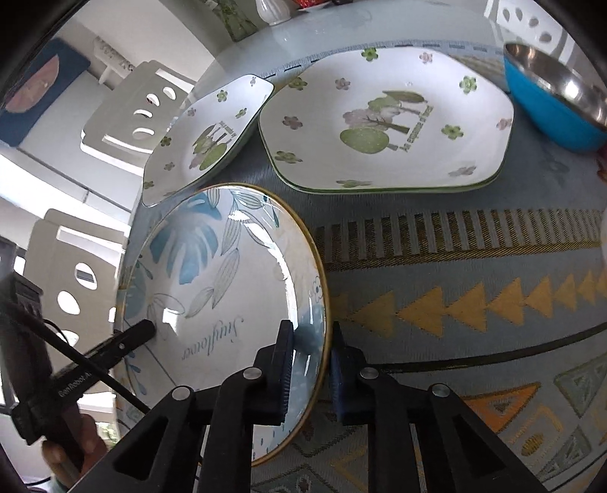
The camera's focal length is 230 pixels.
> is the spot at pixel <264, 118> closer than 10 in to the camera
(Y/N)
Y
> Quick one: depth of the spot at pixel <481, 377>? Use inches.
roughly 3.5 in
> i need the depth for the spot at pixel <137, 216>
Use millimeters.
roughly 269 mm
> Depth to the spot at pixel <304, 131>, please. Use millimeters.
roughly 163 mm
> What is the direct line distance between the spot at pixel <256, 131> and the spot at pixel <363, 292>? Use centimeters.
roughly 19.2 cm
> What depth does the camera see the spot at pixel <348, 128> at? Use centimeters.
roughly 15.5 cm
